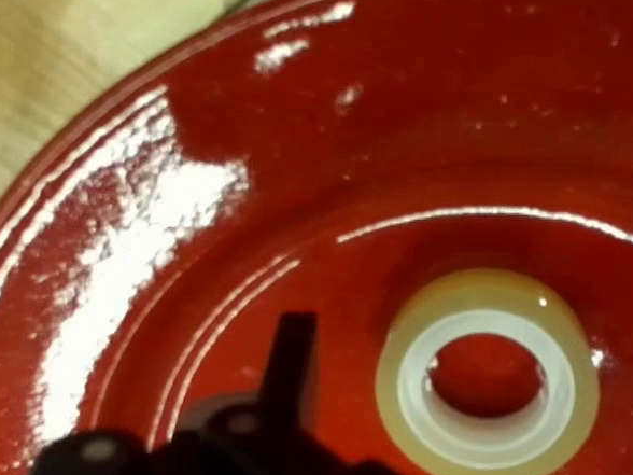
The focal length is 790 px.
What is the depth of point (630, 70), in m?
0.14
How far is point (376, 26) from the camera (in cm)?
13.4
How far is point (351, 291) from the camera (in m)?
0.17
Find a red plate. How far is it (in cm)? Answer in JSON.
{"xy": [551, 84], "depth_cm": 13.9}
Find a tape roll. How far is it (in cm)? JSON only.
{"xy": [487, 437], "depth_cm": 17.0}
